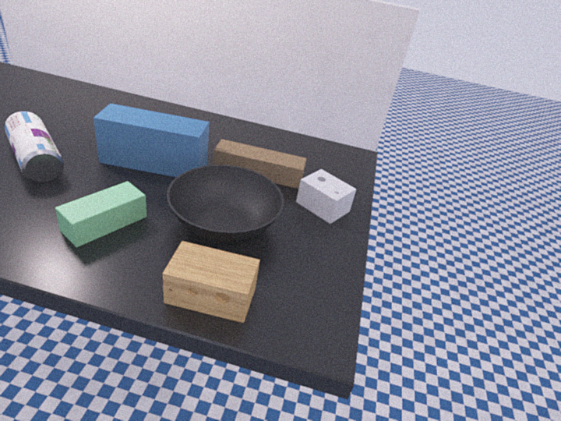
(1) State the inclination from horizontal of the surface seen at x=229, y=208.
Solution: ~2 deg.
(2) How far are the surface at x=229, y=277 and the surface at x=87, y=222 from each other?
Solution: ~19.5 centimetres.
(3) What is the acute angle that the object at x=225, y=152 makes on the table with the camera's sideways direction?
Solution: ~11 deg.
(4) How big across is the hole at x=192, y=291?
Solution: ~1.1 centimetres.
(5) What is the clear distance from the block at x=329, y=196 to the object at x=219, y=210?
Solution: ~4.8 centimetres.
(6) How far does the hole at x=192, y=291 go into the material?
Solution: ~0.6 centimetres.
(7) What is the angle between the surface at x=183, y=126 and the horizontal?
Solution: ~0 deg.
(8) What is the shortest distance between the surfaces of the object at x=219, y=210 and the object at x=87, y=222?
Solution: ~3.0 centimetres.
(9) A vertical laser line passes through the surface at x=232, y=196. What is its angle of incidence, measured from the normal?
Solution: ~37 deg.
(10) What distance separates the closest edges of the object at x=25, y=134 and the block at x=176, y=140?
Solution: ~5.4 centimetres.
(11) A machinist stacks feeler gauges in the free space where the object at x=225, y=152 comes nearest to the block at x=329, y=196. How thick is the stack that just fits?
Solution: ~2.0 centimetres.
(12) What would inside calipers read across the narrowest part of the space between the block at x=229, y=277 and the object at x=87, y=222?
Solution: ~10.9 centimetres.
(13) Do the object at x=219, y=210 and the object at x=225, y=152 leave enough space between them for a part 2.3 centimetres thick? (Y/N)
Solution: Y.
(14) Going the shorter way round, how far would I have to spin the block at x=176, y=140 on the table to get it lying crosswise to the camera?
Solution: ~7 deg.
